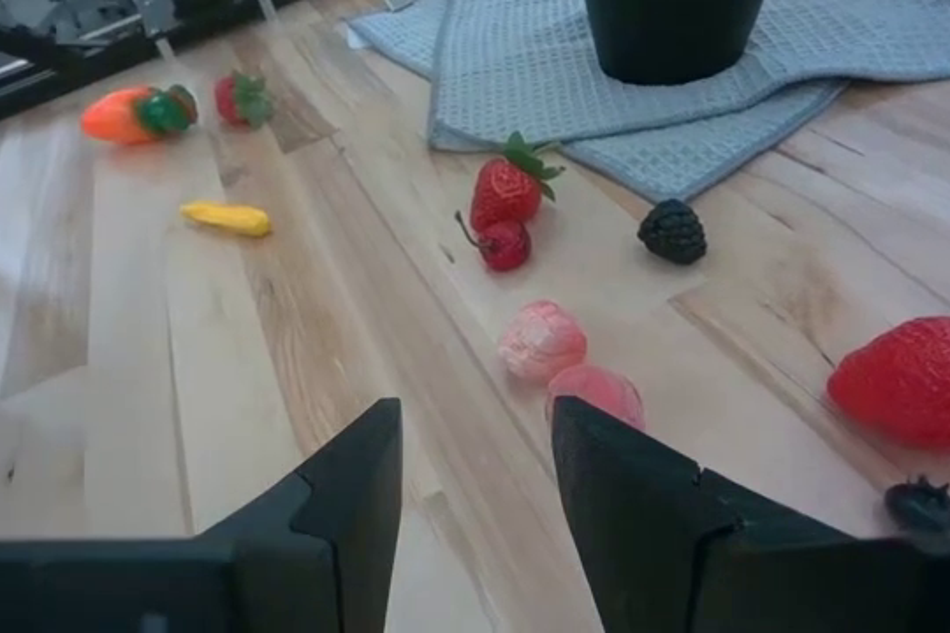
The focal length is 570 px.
If a person has spotted the blackberry, is looking rightward in the picture the right advice for finding the banana?
No

Moving the banana which way, right or left, would make it more off-centre in the picture?
Left

If you push the blackberry toward the centre of the photo, on which side of it are you, left or right?
Right

